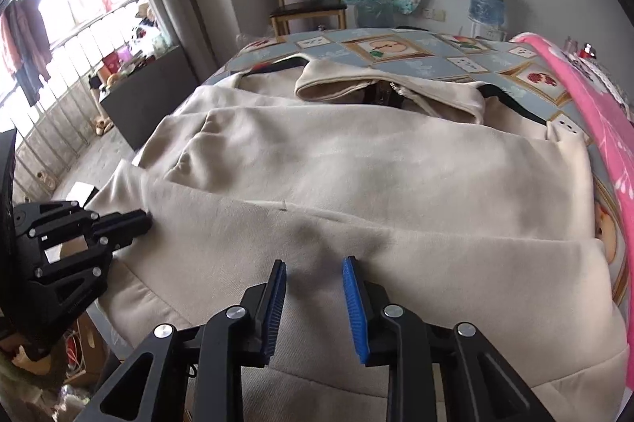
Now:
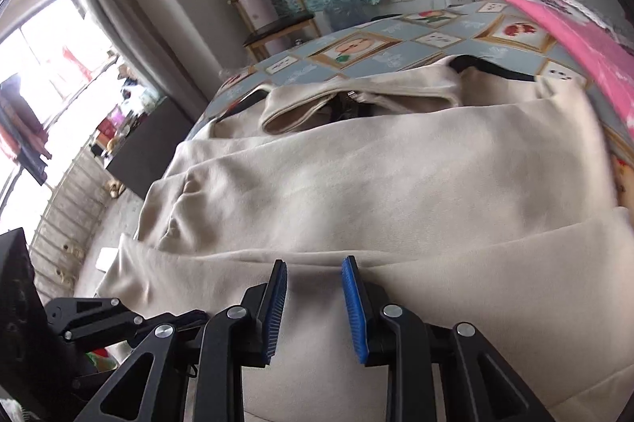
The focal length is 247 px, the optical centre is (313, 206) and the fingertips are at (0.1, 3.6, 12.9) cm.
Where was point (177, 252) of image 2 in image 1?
[188, 185]
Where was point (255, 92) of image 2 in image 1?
[291, 58]
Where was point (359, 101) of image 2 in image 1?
[399, 93]
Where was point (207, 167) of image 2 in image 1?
[232, 112]
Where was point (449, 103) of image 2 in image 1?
[473, 119]
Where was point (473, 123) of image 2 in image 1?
[491, 141]
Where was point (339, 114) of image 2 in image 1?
[371, 100]
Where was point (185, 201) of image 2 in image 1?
[202, 139]
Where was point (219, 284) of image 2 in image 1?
[233, 226]
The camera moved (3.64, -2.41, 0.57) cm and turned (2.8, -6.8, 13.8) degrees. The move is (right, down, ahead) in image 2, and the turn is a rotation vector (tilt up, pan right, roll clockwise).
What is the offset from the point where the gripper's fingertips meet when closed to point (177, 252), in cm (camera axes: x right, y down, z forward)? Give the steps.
Same point in image 1: (188, 185)
Lens distortion: too large to triangulate
Depth ~ 19.3 cm
Right of the camera ~ -12.1 cm
Down from the camera ~ 4.1 cm
From the fingertips = (right, down, depth) - fingertips = (-12.1, 4.1, 19.3) - (0.1, 3.6, 12.9) = (-12.2, 0.5, 6.4) cm
Between the fingers? no
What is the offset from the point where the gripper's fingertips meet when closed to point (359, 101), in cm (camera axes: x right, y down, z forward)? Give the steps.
Same point in image 1: (399, 93)
Lens distortion: too large to triangulate
Depth ~ 18.7 cm
Right of the camera ~ 3.8 cm
Down from the camera ~ -8.7 cm
From the fingertips = (right, down, depth) - fingertips = (3.8, -8.7, 18.7) - (0.1, 3.6, 12.9) = (3.7, -12.3, 5.8) cm
Between the fingers? no
